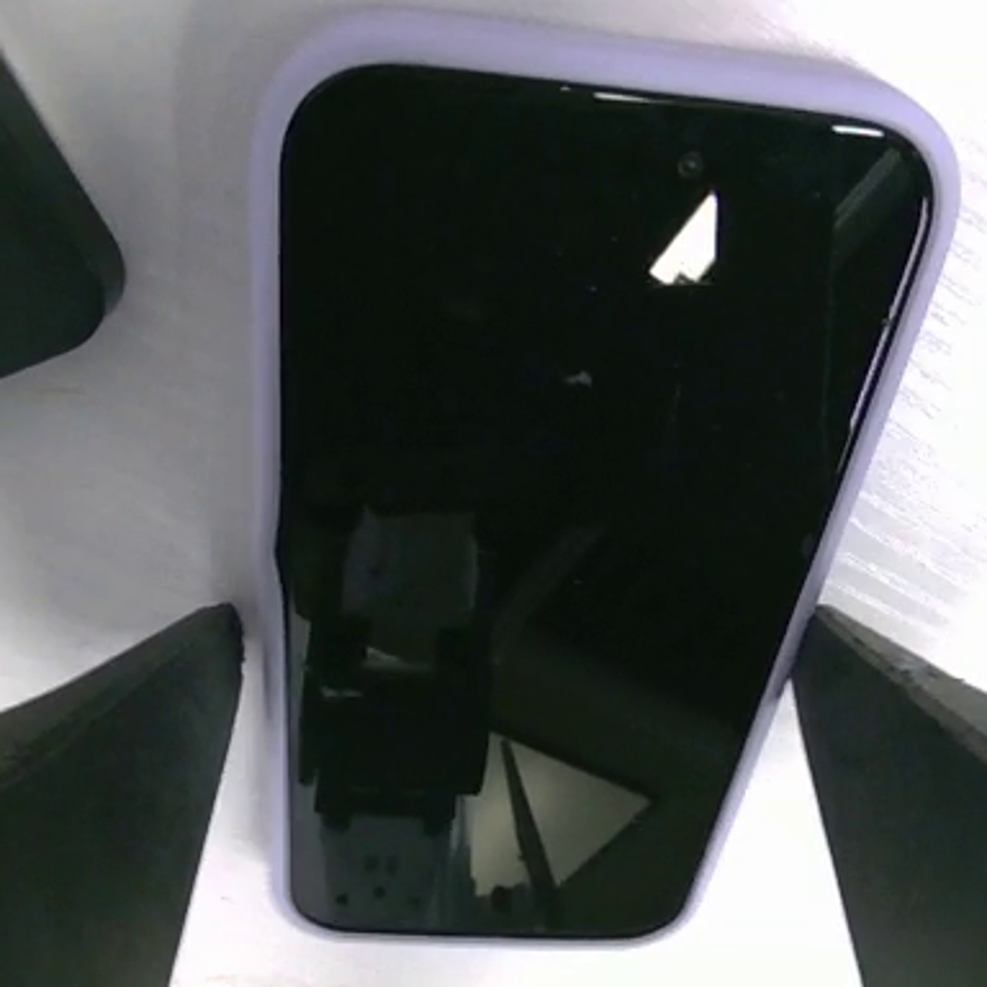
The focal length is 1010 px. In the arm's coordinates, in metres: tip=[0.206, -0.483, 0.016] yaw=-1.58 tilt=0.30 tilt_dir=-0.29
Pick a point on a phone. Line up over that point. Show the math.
Phone: at (597, 286)
Where the gripper would land: (513, 623)
Error right in the image: about 0.010 m
Error up in the image: about 0.054 m
Image right, in the arm's axes = (cos(yaw), sin(yaw)) = (cos(-1.58), sin(-1.58)) = (-0.009, -1.000)
Image up, in the arm's axes = (-sin(yaw), cos(yaw)) = (1.000, -0.009)
Move = error right * image right + error up * image up = 0.010 * (-0.009, -1.000) + 0.054 * (1.000, -0.009) = (0.054, -0.010) m
Target = tip + move = (0.206, -0.483) + (0.054, -0.010) = (0.260, -0.493) m
Distance to move = sqrt(0.054^2 + (-0.010)^2) = 0.055 m
Lined up to begin with (within 0.02 m)? 0.055 >= 0.02, so no
